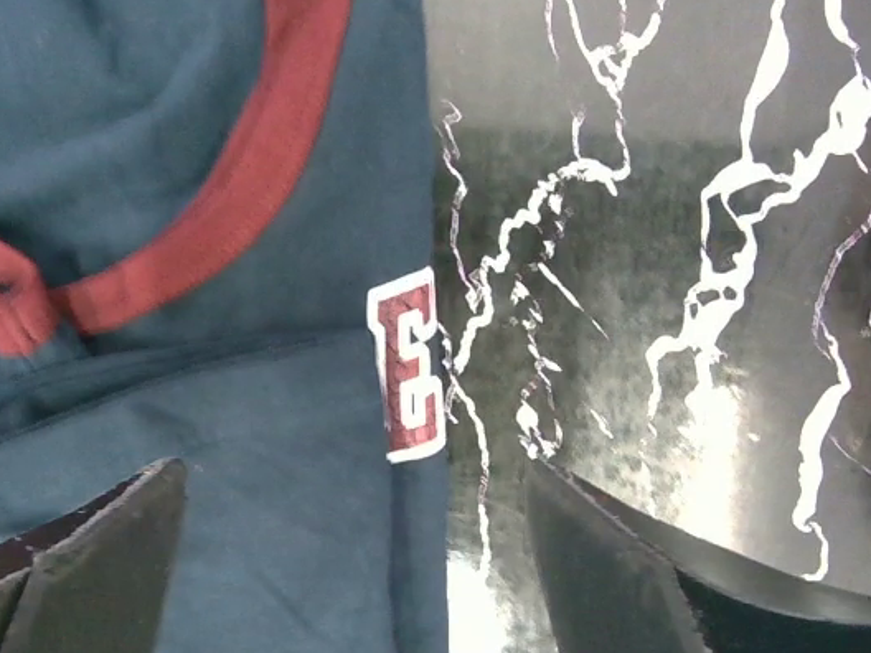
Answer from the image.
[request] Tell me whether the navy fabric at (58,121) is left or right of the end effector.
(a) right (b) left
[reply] (b)
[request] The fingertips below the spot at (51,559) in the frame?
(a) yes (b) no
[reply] (b)
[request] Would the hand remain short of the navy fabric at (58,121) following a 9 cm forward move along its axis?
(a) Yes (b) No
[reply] (a)
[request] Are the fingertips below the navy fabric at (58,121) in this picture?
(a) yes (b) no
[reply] (a)
